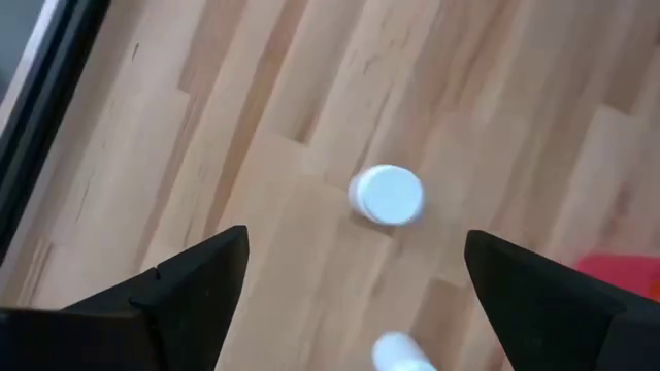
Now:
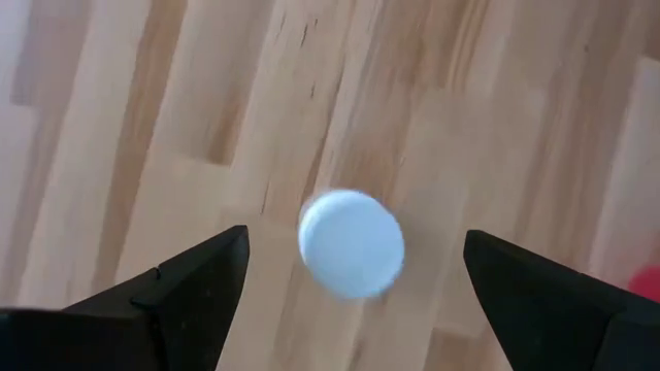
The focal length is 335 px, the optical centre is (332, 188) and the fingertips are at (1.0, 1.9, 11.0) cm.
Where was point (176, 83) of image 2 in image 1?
[281, 85]
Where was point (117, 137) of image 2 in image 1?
[237, 119]
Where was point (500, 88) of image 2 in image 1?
[497, 117]
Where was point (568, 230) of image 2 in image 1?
[535, 220]
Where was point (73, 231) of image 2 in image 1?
[200, 182]
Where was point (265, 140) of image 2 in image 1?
[333, 131]
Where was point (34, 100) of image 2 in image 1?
[190, 89]
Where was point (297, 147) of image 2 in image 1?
[354, 139]
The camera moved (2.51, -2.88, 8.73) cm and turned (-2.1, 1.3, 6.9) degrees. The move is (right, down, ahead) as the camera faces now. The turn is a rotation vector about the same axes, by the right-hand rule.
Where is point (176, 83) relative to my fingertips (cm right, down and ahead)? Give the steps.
Match in image 1: (281, 85)
Lens distortion: small
Without the rotation = (281, 85) rotated by (2.1, -1.3, -6.9) degrees = (260, 78)
Shift in x = 260 - 176 = 84 px
Pixels from centre = 260 - 332 = -72 px
Depth = (focal length * move right - pixels from centre * move ahead) / shift = (335 * 2.51 - (-72) * 8.73) / 84 = (840.85 - (-628.56)) / 84 = 1469.41 / 84 = 17.5 cm
Right of the camera = (x - centre x) * depth / focal length = (176 - 332) * 17.5 / 335 = -8.1 cm
Down from the camera = (y - centre y) * depth / focal length = (83 - 188) * 17.5 / 335 = -5.5 cm
Offset = (right, down, depth) - fingertips = (-8.1, -5.5, 17.5) - (1.0, 1.9, 11.0) = (-9.1, -7.4, 6.5) cm
Between the fingers? no
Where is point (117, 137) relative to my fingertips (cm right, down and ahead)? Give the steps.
Match in image 1: (237, 119)
Lens distortion: small
Without the rotation = (237, 119) rotated by (2.1, -1.3, -6.9) degrees = (220, 118)
Shift in x = 220 - 117 = 103 px
Pixels from centre = 220 - 332 = -112 px
Depth = (focal length * move right - pixels from centre * move ahead) / shift = (335 * 2.51 - (-112) * 8.73) / 103 = (840.85 - (-977.76)) / 103 = 1818.61 / 103 = 17.7 cm
Right of the camera = (x - centre x) * depth / focal length = (117 - 332) * 17.7 / 335 = -11.4 cm
Down from the camera = (y - centre y) * depth / focal length = (137 - 188) * 17.7 / 335 = -2.7 cm
Offset = (right, down, depth) - fingertips = (-11.4, -2.7, 17.7) - (1.0, 1.9, 11.0) = (-12.4, -4.6, 6.7) cm
Between the fingers? no
